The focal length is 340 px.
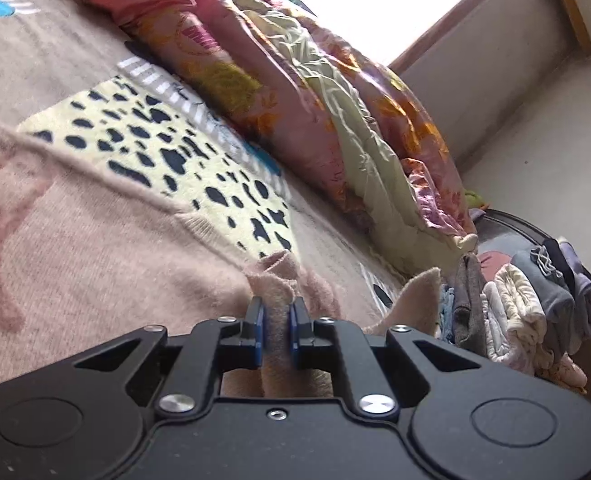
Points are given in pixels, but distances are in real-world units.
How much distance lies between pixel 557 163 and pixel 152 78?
1866mm

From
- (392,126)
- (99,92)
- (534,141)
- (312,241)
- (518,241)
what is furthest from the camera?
(534,141)

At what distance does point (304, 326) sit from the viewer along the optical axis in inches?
4.42

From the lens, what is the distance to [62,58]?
0.264 meters

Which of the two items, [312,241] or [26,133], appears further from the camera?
[312,241]

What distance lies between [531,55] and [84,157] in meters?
2.396

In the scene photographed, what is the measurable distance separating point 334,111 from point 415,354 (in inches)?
24.51

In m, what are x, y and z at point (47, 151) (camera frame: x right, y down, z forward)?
(-0.156, -0.055, 0.165)

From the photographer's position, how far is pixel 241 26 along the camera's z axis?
0.575 m

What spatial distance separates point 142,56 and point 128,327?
1.629ft

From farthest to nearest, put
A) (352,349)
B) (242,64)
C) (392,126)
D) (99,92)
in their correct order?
1. (392,126)
2. (242,64)
3. (99,92)
4. (352,349)

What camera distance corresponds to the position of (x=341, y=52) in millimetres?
832

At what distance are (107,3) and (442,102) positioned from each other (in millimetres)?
1736

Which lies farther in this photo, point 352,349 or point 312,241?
point 312,241

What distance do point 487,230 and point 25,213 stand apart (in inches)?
68.37

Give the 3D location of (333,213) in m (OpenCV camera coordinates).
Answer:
(0.076, -0.052, 0.664)

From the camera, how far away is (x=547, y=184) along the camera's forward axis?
136.2cm

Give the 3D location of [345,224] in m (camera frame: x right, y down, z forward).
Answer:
(0.100, -0.030, 0.670)

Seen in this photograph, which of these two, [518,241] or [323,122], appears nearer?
[323,122]

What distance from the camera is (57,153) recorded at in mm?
172

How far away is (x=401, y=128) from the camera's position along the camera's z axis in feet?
2.815

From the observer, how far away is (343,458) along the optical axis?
0.049 meters

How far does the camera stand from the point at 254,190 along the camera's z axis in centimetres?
43.6
